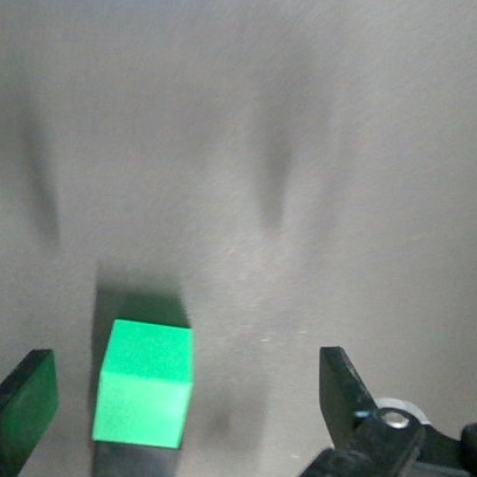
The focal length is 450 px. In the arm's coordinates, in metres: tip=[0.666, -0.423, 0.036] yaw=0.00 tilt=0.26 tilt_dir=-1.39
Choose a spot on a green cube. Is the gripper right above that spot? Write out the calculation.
Green cube: pixel (144, 382)
Going straight down, the gripper lands at: (189, 313)
Offset right in the picture ≈ -0.017 m
Offset up in the picture ≈ -0.004 m
Picture right, in the arm's axes = (cos(yaw), sin(yaw)) = (cos(0.00), sin(0.00)) = (1.000, 0.000)
Picture up, in the arm's axes = (-sin(yaw), cos(yaw)) = (0.000, 1.000)
Move = offset right × picture right + offset up × picture up = -0.017 × (1.000, 0.000) + (-0.004) × (0.000, 1.000) = (-0.017, -0.004) m
Target = tip + move = (0.666, -0.423) + (-0.017, -0.004) = (0.649, -0.427) m
Distance to move = √((-0.017)² + (-0.004)²) = 0.017 m
Lined up (within 0.02 m)? 0.017 < 0.02, so yes
